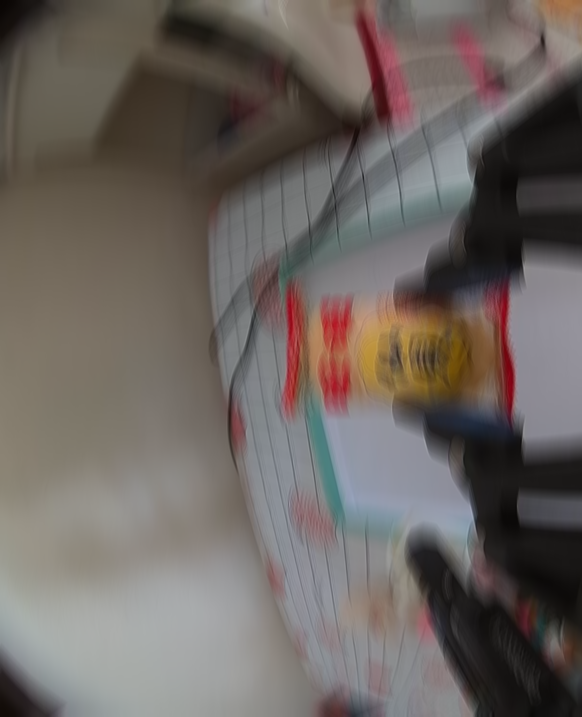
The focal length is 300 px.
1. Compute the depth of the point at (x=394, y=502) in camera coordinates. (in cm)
about 22.8 cm
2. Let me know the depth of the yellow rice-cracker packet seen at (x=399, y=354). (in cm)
about 9.9 cm
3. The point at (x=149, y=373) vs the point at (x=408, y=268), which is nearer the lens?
the point at (x=408, y=268)
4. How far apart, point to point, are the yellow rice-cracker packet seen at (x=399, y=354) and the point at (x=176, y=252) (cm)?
about 38.0 cm
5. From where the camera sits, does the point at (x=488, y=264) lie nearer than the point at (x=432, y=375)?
yes
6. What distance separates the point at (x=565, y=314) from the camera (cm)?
about 12.0 cm
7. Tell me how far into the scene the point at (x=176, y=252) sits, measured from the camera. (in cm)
about 38.3 cm
